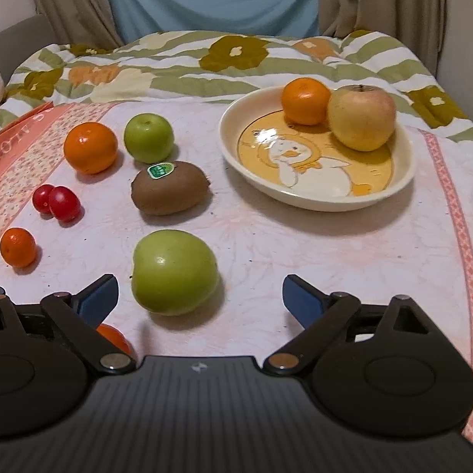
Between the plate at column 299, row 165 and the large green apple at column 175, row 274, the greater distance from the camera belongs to the plate.
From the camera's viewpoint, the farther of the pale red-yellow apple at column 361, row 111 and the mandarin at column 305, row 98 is the mandarin.
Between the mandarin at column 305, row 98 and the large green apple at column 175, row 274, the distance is 228 mm.
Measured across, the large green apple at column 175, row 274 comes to 52 mm.
